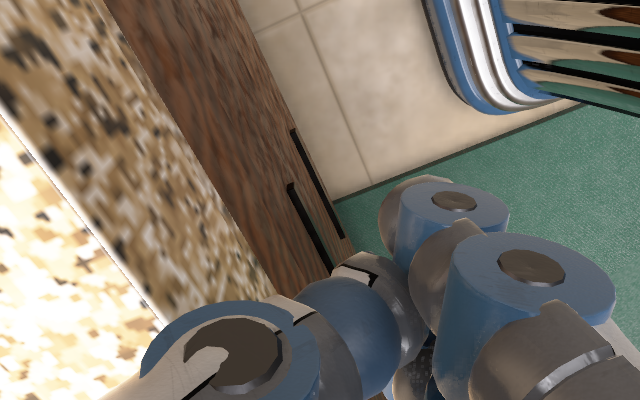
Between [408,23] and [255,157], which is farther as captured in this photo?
[408,23]

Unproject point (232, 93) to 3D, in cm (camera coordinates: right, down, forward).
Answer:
(-10.9, -13.3, 58.7)

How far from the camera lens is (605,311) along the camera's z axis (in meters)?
0.063

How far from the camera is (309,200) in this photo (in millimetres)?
821

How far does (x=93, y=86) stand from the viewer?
0.138m

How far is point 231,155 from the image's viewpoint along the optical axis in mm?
485

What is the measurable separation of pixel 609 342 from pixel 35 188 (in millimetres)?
115

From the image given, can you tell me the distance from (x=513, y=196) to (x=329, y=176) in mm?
451

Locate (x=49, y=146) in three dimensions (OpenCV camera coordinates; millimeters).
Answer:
(-63, -12, 109)

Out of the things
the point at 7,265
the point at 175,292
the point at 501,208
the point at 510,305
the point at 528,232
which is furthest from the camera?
the point at 528,232

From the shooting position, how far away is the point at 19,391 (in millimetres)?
137

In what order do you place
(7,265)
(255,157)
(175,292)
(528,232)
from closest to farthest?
(7,265), (175,292), (255,157), (528,232)

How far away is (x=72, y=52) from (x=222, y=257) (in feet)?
0.282

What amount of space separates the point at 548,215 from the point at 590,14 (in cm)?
71.9

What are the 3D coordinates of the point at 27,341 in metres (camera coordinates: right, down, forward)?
(-0.080, 0.039, 0.128)

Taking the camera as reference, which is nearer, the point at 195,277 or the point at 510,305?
the point at 510,305

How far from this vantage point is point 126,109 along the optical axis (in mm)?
152

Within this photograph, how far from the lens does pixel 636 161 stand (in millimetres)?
1113

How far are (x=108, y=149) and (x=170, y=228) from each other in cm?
3.1

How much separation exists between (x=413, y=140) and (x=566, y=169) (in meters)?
0.374

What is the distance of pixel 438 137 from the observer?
1096mm

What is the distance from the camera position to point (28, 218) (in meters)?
0.111

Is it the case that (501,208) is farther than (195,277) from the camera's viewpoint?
No
